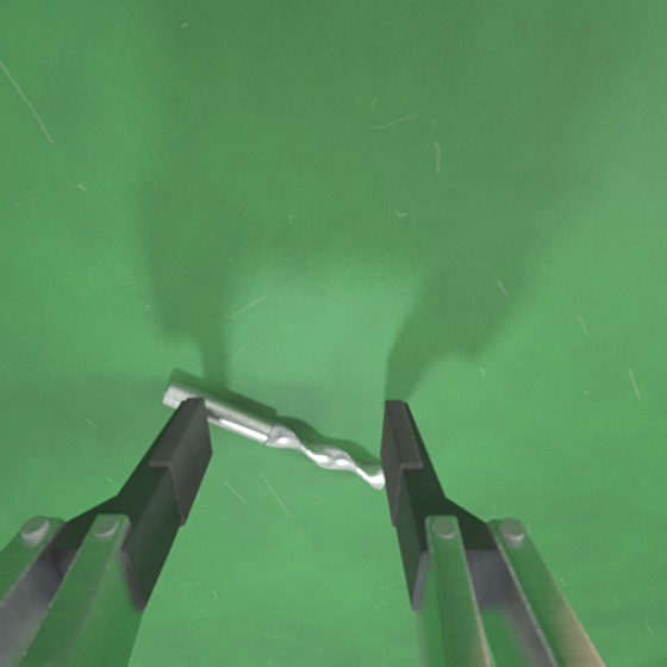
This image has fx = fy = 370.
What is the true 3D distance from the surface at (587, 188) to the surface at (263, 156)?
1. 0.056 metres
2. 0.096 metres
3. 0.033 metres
2
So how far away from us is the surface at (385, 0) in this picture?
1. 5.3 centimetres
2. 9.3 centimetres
2
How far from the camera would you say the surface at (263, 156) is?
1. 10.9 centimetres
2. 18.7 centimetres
1
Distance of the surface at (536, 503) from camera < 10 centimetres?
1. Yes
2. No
2
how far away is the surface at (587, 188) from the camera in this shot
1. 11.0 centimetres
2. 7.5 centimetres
1
